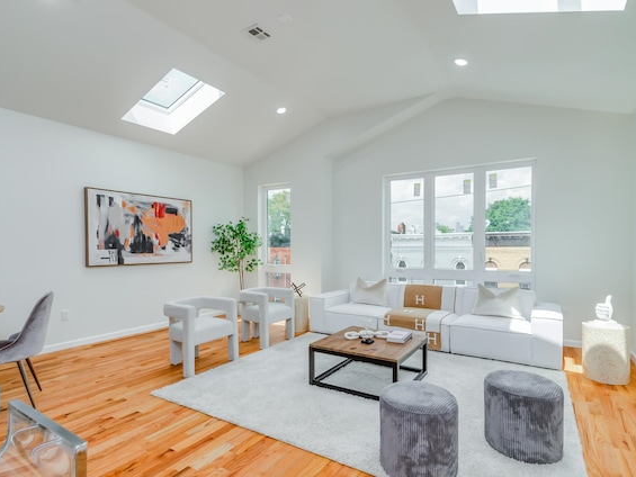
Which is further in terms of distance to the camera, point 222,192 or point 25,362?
point 222,192

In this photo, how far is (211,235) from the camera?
6.30m

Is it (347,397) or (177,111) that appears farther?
(177,111)

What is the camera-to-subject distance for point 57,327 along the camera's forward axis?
14.4 ft

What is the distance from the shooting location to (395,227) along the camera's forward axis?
572 centimetres

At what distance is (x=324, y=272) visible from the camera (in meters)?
6.00

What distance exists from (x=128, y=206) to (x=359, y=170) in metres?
3.43

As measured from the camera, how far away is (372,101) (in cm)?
514

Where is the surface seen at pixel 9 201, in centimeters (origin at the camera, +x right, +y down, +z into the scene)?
(-332, -39, 401)

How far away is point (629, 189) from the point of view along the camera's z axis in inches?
161

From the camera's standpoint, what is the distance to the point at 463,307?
15.2 ft

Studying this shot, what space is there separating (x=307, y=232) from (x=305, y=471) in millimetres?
4274

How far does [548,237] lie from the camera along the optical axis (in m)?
4.51

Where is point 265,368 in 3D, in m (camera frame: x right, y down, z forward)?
(-0.54, 1.32, 3.77)

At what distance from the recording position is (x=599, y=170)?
424 cm

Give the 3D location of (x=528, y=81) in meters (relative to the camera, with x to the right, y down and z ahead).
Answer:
(2.22, -1.65, 3.88)

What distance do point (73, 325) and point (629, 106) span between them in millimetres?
6736

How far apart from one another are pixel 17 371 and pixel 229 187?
3.95 meters

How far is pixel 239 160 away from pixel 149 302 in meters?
2.79

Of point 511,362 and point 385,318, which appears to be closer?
point 511,362

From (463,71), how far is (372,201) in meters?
2.29

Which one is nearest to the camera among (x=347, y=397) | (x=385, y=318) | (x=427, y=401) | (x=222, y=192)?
(x=427, y=401)

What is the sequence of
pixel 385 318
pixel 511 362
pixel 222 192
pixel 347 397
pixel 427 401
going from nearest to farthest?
1. pixel 427 401
2. pixel 347 397
3. pixel 511 362
4. pixel 385 318
5. pixel 222 192
